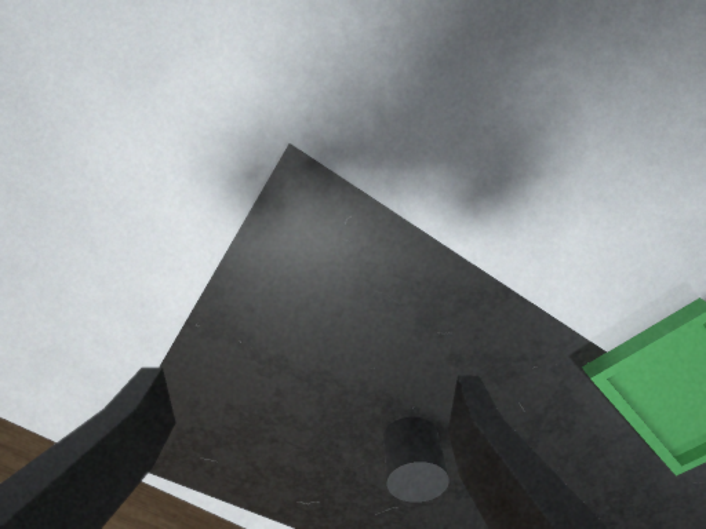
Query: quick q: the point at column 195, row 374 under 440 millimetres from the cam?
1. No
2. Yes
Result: 2. Yes
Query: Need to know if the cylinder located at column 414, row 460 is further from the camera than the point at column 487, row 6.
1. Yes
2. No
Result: 1. Yes
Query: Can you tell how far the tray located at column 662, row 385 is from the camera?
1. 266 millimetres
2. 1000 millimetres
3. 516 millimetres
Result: 1. 266 millimetres
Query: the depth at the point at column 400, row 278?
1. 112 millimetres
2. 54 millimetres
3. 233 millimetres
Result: 3. 233 millimetres
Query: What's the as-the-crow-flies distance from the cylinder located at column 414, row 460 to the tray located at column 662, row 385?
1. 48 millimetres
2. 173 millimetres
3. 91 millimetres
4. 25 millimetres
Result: 2. 173 millimetres
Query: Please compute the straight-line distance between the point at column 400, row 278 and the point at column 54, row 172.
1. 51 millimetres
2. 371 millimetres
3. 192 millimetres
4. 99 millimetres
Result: 3. 192 millimetres
